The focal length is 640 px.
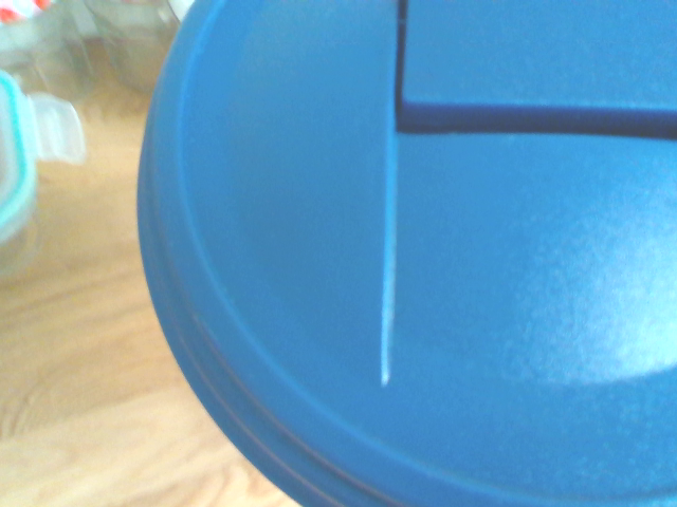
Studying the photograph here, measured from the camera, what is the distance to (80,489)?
31.1 cm

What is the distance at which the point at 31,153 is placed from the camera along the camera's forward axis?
32.9 centimetres

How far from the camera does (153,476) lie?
0.317m

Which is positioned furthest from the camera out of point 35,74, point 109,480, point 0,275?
point 35,74

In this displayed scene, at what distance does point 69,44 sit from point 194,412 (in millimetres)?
254

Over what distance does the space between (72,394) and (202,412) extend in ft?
0.221

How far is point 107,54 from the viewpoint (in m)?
0.429

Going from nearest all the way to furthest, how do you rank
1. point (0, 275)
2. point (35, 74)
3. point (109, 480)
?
1. point (109, 480)
2. point (0, 275)
3. point (35, 74)

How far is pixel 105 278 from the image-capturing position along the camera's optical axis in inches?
14.54

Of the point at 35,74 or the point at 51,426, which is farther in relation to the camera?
the point at 35,74

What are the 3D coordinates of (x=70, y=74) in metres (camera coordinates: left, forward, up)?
(0.177, 0.425, 0.114)

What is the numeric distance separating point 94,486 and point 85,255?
132 millimetres

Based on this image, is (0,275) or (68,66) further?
(68,66)

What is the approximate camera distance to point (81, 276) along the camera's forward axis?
1.211 feet

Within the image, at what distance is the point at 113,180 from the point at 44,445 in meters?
0.164

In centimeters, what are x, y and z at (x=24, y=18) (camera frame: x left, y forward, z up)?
(18.7, 38.4, 13.6)

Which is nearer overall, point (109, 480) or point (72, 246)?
point (109, 480)

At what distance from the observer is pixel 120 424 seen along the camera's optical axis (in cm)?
32.8

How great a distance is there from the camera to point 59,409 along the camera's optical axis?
0.330 m

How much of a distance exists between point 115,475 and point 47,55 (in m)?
0.264

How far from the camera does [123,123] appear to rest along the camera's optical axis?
0.428m

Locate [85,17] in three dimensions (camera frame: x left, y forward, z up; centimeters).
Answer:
(17.5, 44.5, 15.9)

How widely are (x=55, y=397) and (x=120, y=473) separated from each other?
54 millimetres
